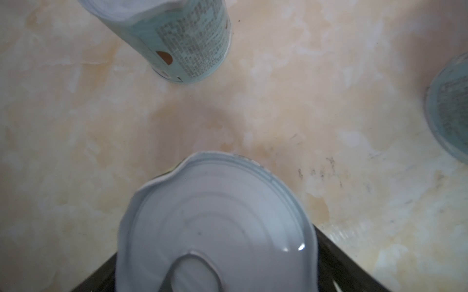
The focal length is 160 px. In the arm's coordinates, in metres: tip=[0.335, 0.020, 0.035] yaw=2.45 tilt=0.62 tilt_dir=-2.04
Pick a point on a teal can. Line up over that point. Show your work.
Teal can: pixel (182, 38)
Spot straight below the gripper: (225, 232)
Error right in the picture ≈ -0.019 m
Error up in the picture ≈ 0.100 m
Picture right, in the arm's axes = (cos(yaw), sin(yaw)) = (cos(2.45), sin(2.45)) = (-0.770, 0.638)
Picture up, in the arm's axes = (-sin(yaw), cos(yaw)) = (-0.638, -0.770)
Move = error right × picture right + error up × picture up = -0.019 × (-0.770, 0.638) + 0.100 × (-0.638, -0.770) = (-0.049, -0.089) m
New position = tip + move = (0.335, 0.020) + (-0.049, -0.089) = (0.286, -0.069) m
Length of the move = √((-0.049)² + (-0.089)²) = 0.102 m
Lined up already (within 0.02 m)? 0.102 ≥ 0.02, so no
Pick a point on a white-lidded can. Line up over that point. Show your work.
White-lidded can: pixel (215, 222)
Spot straight below the gripper: (225, 232)
Error right in the picture ≈ 0.002 m
Error up in the picture ≈ 0.018 m
Picture right, in the arm's axes = (cos(yaw), sin(yaw)) = (cos(2.45), sin(2.45)) = (-0.770, 0.638)
Picture up, in the arm's axes = (-sin(yaw), cos(yaw)) = (-0.638, -0.770)
Move = error right × picture right + error up × picture up = 0.002 × (-0.770, 0.638) + 0.018 × (-0.638, -0.770) = (-0.013, -0.013) m
New position = tip + move = (0.335, 0.020) + (-0.013, -0.013) = (0.322, 0.007) m
Length of the move = √((-0.013)² + (-0.013)²) = 0.018 m
Lined up already (within 0.02 m)? 0.018 < 0.02, so yes
